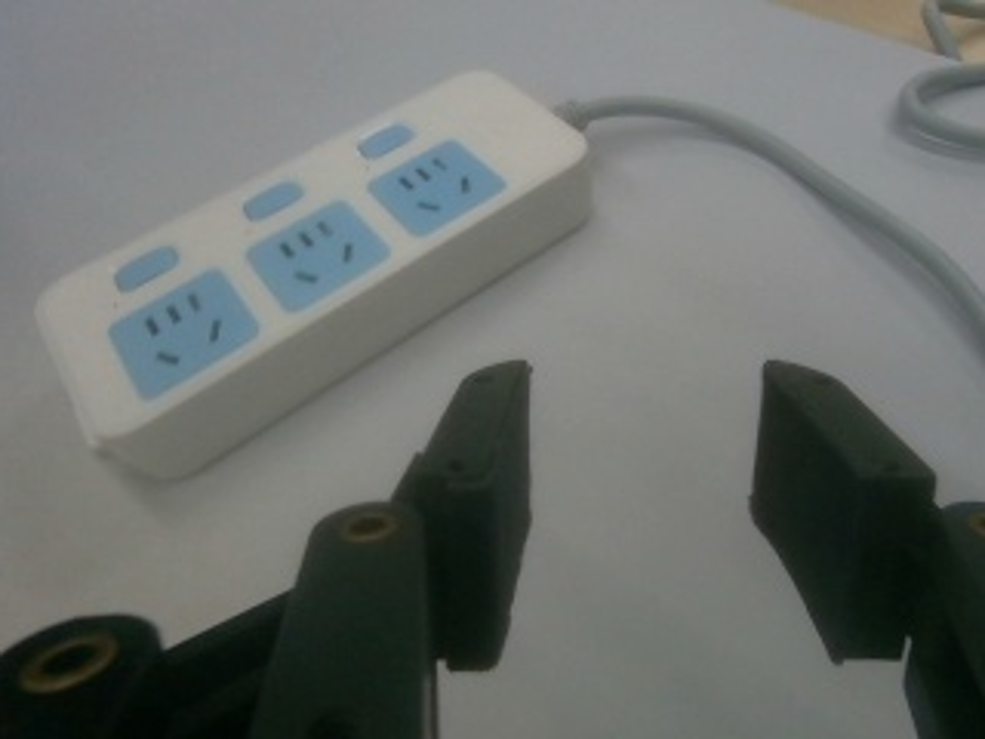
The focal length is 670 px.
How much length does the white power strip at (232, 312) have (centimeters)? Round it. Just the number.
16
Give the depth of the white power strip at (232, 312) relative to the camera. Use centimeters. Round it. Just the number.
19
